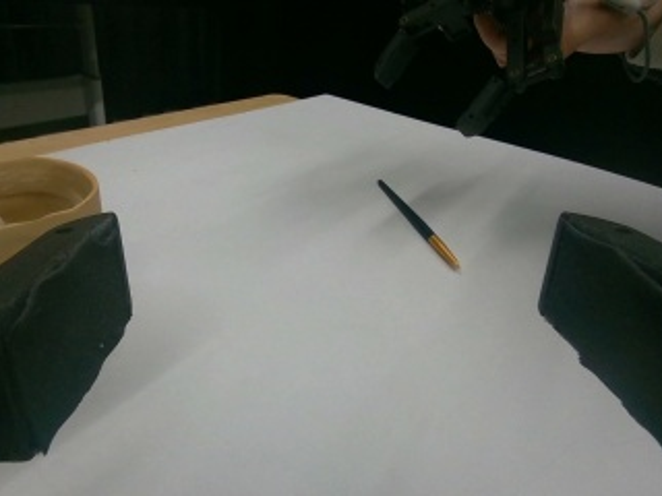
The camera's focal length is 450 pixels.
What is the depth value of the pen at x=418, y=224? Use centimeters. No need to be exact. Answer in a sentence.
From where the picture was taken, the pen at x=418, y=224 is about 37 centimeters away.
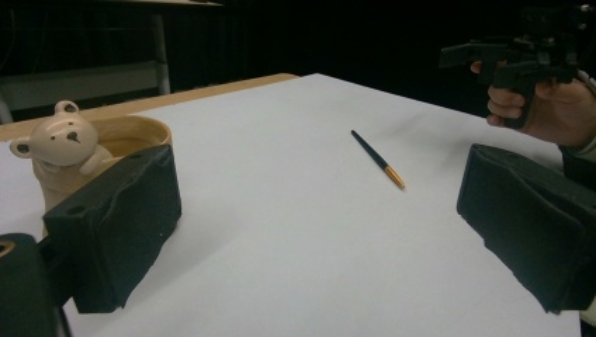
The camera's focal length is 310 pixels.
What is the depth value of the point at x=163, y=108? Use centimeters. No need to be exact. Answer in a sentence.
From where the picture was taken, the point at x=163, y=108 is about 45 centimeters away.
